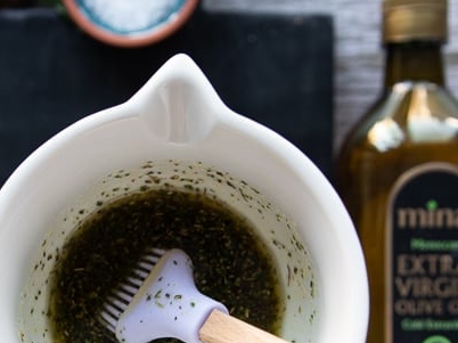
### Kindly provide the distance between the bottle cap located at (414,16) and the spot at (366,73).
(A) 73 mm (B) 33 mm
A

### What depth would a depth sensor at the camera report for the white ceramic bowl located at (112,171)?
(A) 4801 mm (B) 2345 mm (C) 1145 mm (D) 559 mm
D

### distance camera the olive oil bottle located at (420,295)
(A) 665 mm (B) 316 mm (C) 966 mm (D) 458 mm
A

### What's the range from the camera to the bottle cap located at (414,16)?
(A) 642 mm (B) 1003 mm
A

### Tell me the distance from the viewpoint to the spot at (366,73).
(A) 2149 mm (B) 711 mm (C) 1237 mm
B

